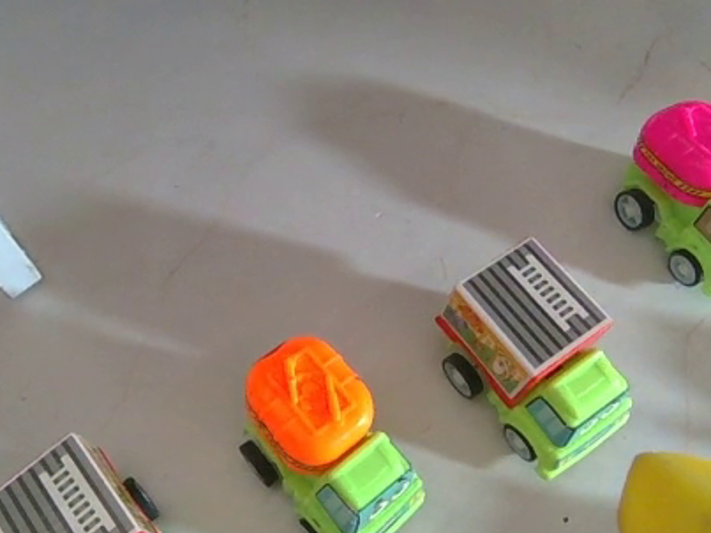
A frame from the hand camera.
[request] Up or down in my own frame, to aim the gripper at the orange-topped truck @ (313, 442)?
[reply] Go down.
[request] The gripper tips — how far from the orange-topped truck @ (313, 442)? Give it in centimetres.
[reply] I'd put it at 6.4 centimetres.
